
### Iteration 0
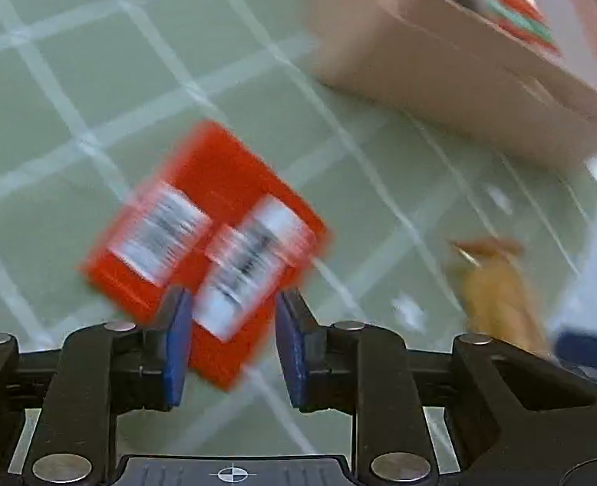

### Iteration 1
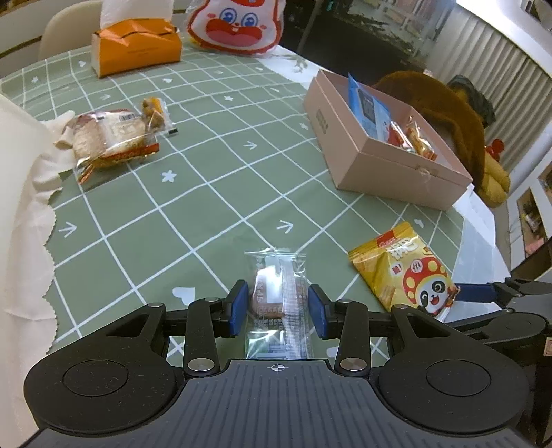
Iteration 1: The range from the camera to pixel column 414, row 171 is 10 inches.
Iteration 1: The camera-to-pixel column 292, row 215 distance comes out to 9 inches.
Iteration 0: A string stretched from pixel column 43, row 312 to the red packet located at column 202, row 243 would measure 2 inches.
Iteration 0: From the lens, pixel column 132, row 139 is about 7 inches away.
